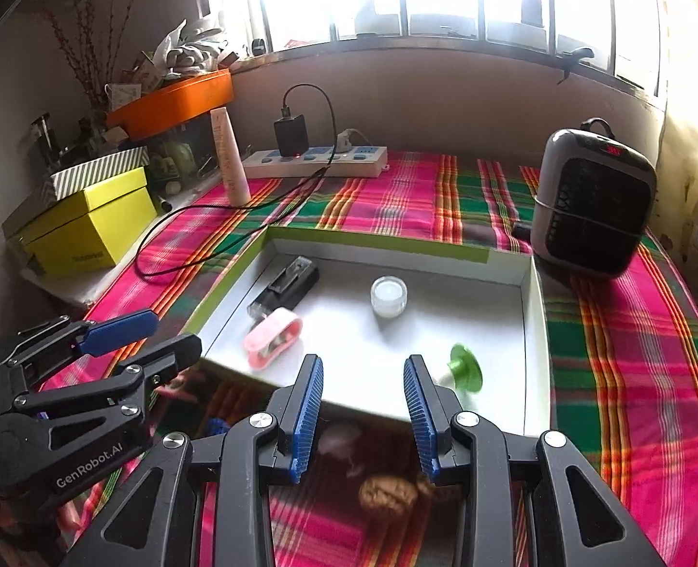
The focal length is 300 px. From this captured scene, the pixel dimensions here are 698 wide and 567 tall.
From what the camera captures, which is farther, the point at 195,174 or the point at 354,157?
the point at 195,174

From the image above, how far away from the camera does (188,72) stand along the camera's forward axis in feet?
1.198

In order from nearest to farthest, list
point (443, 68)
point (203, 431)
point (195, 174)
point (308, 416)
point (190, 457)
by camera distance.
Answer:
point (190, 457) → point (308, 416) → point (203, 431) → point (443, 68) → point (195, 174)

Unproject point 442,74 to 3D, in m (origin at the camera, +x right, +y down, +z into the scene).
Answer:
(0.161, -0.373, 0.414)

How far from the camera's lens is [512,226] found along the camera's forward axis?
0.299 m

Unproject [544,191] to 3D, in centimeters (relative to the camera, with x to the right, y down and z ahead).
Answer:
(17.0, -8.2, 21.1)

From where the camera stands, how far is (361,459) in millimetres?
148

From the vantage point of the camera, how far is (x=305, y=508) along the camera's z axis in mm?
132

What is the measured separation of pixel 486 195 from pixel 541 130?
242 mm

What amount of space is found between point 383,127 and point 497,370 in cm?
49.1

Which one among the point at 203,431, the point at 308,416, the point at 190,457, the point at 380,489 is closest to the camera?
the point at 190,457

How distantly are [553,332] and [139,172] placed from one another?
0.598 meters

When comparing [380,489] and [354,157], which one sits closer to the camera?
[380,489]

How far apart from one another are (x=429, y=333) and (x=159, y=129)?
550 millimetres

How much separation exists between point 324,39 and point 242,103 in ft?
0.738

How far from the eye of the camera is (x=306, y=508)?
0.132 metres

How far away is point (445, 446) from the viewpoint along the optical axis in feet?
0.229

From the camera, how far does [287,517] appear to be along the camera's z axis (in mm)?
128

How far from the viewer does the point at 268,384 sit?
15.7 cm

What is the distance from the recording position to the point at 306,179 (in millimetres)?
435

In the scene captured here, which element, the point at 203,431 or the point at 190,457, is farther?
the point at 203,431

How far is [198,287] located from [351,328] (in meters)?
0.171

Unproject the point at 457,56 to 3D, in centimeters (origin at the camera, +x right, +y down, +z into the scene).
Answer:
(18.4, -40.2, 38.3)
